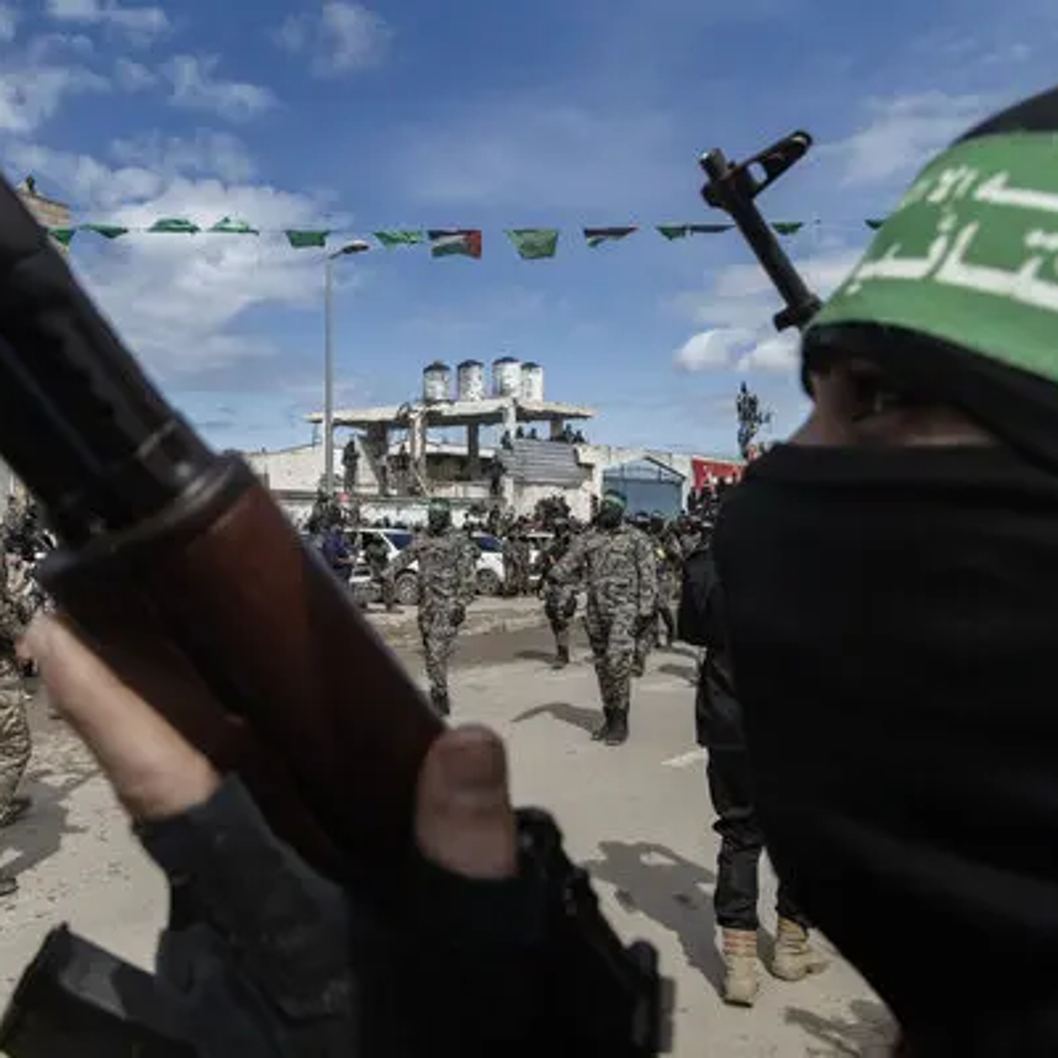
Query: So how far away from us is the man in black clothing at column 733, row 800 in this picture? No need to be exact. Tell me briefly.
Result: 4.6 m or so.
